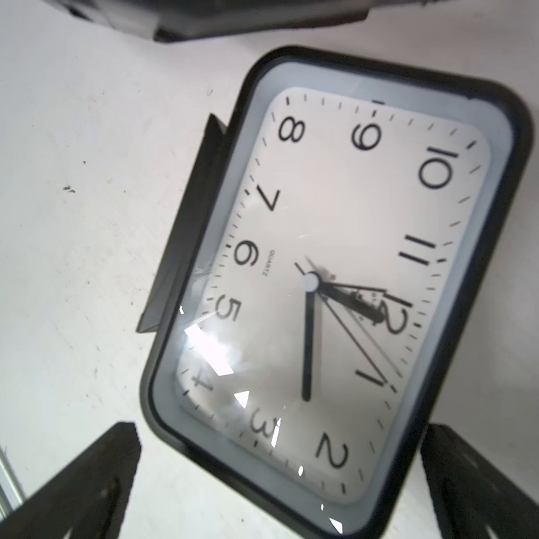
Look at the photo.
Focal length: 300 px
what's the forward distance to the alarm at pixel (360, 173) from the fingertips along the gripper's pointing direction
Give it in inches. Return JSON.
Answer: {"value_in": 1.9}
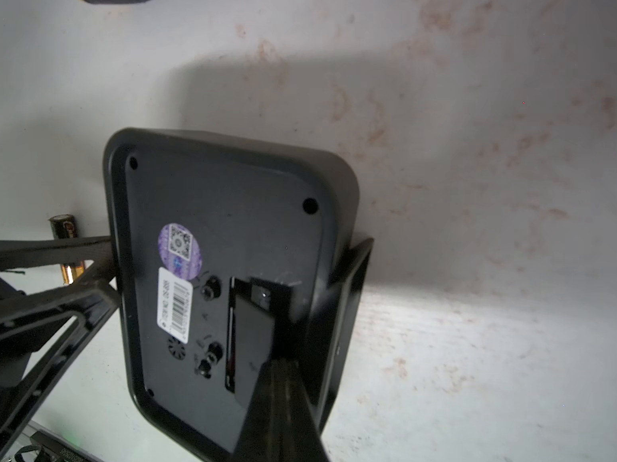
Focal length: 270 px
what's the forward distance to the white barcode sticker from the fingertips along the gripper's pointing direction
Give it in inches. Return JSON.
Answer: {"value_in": 1.0}
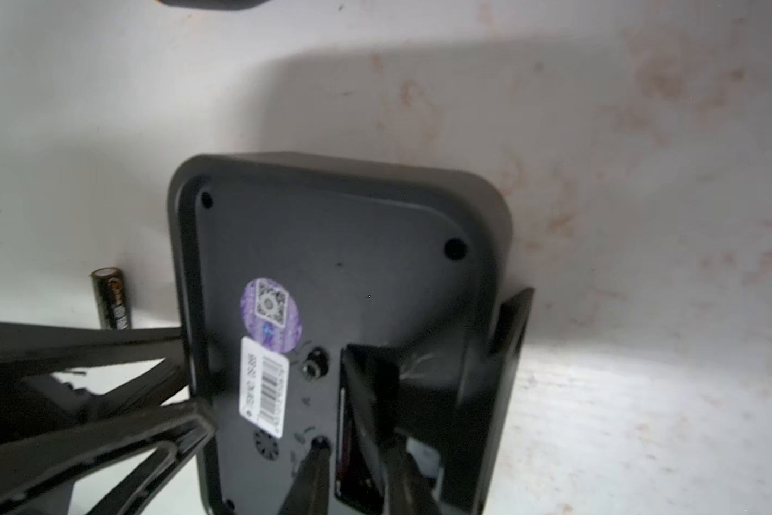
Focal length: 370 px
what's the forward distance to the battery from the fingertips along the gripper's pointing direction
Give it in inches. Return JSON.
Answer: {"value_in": 4.3}
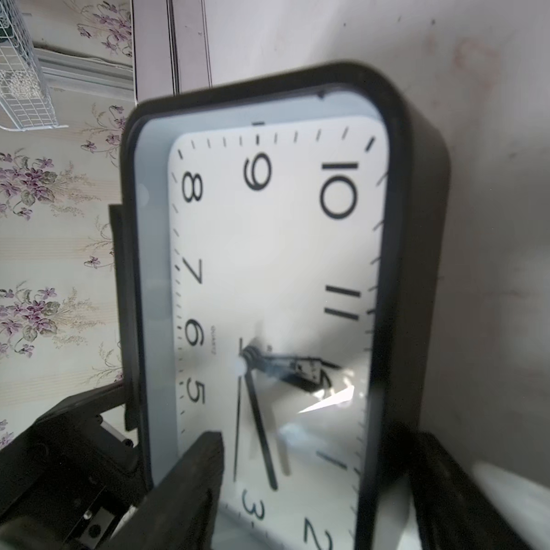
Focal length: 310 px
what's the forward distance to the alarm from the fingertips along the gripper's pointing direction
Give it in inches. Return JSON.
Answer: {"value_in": 1.0}
